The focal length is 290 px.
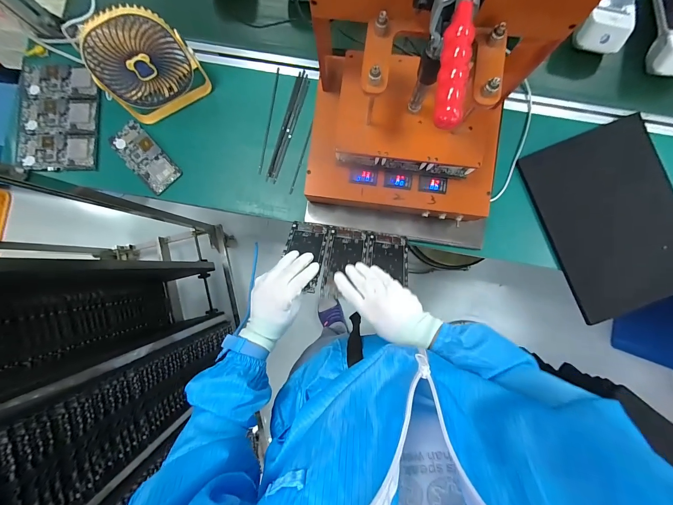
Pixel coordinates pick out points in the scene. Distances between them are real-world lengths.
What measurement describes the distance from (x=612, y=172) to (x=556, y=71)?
0.255 m

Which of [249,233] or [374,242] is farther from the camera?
[249,233]

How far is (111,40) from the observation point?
0.482 meters

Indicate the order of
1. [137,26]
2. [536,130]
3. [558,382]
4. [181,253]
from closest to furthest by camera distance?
[558,382]
[137,26]
[536,130]
[181,253]

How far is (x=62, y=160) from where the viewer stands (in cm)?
59.3

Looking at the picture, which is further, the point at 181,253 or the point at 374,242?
the point at 181,253

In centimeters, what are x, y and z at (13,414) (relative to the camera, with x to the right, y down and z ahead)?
(-43.1, 21.6, 39.2)

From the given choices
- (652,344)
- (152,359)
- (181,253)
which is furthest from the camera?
(181,253)

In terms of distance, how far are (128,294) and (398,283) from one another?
88.4 centimetres

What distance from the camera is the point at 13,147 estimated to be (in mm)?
593

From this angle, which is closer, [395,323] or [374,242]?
[395,323]

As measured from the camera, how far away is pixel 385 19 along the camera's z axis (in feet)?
1.069

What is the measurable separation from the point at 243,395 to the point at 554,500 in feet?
1.103

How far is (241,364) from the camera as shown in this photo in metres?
0.423

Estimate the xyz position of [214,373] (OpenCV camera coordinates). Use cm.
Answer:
(-16.8, 16.8, 40.6)

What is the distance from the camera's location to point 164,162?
0.592 metres

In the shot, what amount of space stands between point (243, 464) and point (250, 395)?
80mm

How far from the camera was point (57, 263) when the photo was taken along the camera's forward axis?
730mm

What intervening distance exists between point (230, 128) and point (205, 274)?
2.380 feet

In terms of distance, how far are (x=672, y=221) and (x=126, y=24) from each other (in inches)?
41.16

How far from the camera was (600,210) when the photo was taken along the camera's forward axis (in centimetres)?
56.6

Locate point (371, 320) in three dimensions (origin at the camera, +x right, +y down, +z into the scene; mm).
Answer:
(52, 102, 440)

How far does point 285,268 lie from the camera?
0.483 metres
